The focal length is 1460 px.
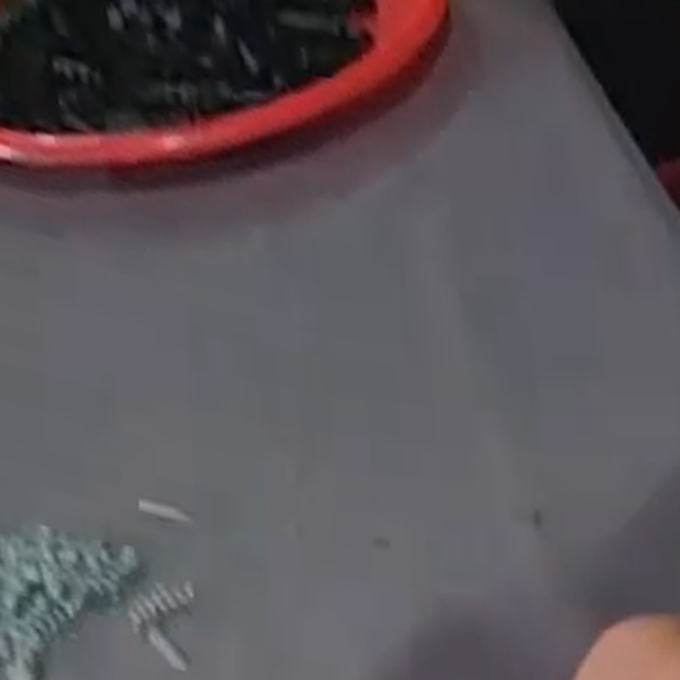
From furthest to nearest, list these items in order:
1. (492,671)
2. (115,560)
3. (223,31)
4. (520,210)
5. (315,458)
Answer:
1. (223,31)
2. (520,210)
3. (315,458)
4. (115,560)
5. (492,671)

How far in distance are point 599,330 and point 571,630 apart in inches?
5.04

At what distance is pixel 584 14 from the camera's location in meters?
0.807

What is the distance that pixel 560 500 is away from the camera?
1.294 ft

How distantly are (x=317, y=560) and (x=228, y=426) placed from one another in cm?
7.4

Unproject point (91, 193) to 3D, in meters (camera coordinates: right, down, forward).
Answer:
(-0.086, -0.051, 0.519)

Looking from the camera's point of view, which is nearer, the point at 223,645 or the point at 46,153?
the point at 223,645

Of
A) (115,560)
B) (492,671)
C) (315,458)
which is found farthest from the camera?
(315,458)

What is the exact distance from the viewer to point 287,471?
0.431 m

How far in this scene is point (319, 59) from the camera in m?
0.570

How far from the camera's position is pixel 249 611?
0.375 m

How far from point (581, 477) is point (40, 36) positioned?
29.6 centimetres

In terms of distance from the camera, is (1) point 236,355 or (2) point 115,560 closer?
(2) point 115,560

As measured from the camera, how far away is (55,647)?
1.221ft

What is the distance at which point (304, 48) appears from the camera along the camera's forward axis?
0.571 meters

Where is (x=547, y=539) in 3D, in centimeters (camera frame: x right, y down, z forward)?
(5.6, 5.4, 38.6)

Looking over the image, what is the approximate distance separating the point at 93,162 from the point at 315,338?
10.5 cm

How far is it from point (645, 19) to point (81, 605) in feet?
1.738

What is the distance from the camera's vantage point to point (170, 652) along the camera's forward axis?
0.365 meters

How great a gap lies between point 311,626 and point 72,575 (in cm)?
6.6

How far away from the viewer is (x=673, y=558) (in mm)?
380

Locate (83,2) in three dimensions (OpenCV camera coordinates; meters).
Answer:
(-0.098, -0.128, 0.578)

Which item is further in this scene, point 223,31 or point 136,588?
point 223,31
